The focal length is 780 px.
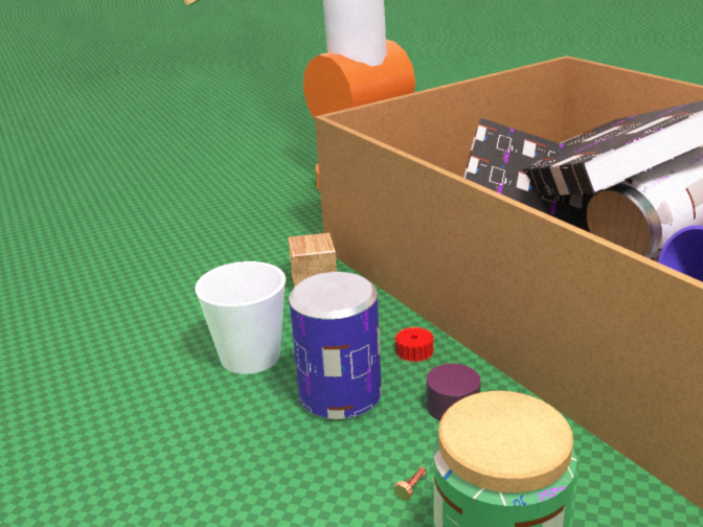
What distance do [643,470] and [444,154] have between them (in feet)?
1.674

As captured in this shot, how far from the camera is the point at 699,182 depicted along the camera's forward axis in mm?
714

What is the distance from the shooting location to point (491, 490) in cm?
46.5

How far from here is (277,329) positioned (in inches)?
28.92

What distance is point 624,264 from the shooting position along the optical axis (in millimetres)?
557

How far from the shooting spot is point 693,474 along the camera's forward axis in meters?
0.561

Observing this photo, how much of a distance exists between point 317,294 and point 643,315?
25.3cm

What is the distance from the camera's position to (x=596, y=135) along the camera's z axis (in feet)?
2.774

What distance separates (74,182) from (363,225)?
0.577 meters

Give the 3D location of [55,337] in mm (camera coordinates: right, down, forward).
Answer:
(-311, 78, 816)

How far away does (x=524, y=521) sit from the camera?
1.529ft

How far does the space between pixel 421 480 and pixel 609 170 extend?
31.2 cm

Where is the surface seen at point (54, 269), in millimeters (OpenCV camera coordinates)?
(-365, 7, 956)

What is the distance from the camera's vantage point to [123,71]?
1.855m

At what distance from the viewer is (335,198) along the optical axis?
0.899 metres

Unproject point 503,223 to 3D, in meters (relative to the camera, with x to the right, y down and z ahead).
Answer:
(0.128, -0.034, 0.657)
